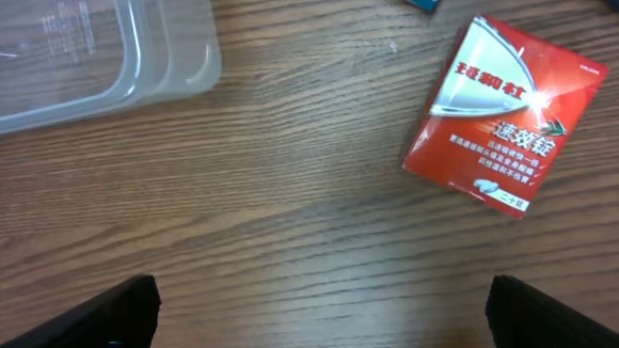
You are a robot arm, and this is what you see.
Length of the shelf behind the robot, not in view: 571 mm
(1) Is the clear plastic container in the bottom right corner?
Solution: No, it's at the top left.
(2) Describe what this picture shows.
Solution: A red and silver packet with Chinese writing lies on a wood-grain surface, with part of a clear plastic container at the top left and two dark gripper fingers at the bottom corners.
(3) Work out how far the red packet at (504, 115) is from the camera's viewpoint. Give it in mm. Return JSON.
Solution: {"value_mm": 175}
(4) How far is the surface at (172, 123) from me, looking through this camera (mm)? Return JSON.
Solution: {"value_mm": 247}
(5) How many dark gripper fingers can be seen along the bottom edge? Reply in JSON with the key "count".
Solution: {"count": 2}
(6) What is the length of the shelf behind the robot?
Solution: The shelf behind the robot is 571 mm long.
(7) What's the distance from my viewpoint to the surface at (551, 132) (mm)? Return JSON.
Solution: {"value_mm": 172}
